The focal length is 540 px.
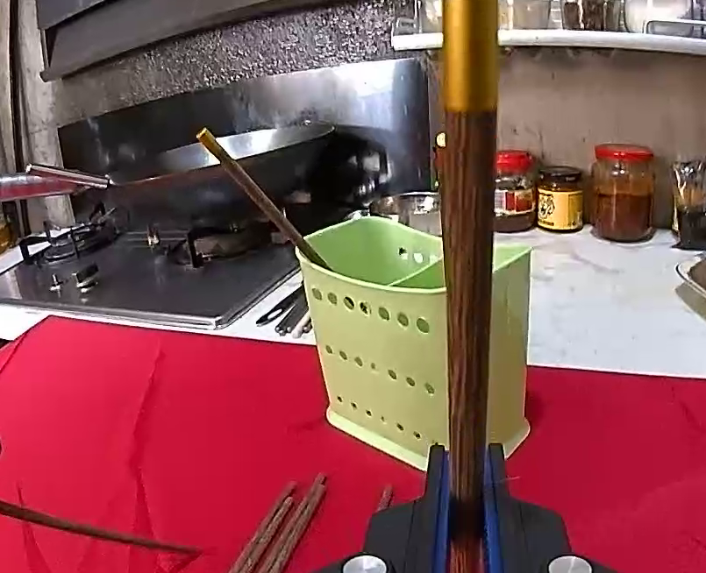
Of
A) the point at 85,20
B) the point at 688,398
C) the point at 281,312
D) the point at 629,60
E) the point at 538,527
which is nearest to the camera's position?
the point at 538,527

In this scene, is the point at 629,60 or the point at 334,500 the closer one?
the point at 334,500

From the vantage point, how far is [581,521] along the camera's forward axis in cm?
26.7

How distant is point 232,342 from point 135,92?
77.1cm

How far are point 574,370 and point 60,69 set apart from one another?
3.989ft

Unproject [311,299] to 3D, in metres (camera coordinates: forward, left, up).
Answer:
(0.354, 0.027, -0.008)

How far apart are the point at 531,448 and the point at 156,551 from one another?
0.840ft

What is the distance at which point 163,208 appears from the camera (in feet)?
2.210

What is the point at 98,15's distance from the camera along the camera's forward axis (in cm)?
96.3

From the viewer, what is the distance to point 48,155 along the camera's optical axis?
4.037ft

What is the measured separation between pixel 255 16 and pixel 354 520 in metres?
0.860

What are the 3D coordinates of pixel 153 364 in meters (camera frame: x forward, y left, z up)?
(0.517, 0.204, -0.074)

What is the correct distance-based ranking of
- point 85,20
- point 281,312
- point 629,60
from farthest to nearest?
point 85,20, point 629,60, point 281,312

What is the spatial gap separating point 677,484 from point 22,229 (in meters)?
1.550

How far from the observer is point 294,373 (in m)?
0.467

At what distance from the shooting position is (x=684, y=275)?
0.496 meters

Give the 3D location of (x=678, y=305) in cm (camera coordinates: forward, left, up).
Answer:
(49.6, -34.0, -1.5)

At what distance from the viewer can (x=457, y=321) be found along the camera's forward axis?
0.080 meters

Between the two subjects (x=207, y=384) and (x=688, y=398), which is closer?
(x=688, y=398)

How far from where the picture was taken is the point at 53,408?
46.3 centimetres

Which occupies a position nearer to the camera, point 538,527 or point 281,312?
point 538,527

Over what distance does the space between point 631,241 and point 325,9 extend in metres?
0.608

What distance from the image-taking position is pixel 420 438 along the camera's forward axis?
12.97 inches
